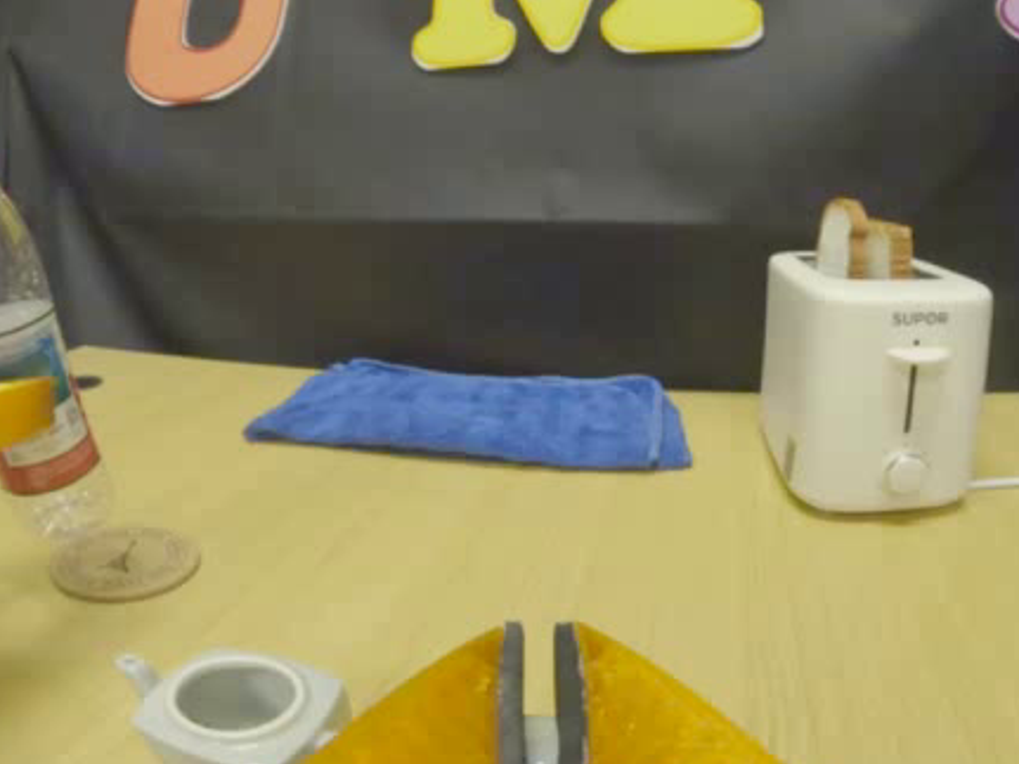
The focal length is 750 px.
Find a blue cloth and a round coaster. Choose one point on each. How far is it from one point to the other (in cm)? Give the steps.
Blue cloth: at (535, 419), depth ~ 61.0 cm
Round coaster: at (126, 561), depth ~ 37.0 cm
Gap across the image ~ 24.8 cm
Depth gap = 61.0 - 37.0 = 24.0 cm
Straight-line distance = sqrt(gap across the image**2 + depth gap**2) = sqrt(24.8**2 + 24.0**2) = 34.5 cm
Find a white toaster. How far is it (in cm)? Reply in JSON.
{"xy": [873, 344], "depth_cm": 41.4}
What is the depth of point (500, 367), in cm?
77.3
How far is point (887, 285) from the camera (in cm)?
43.1
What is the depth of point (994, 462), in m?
0.49
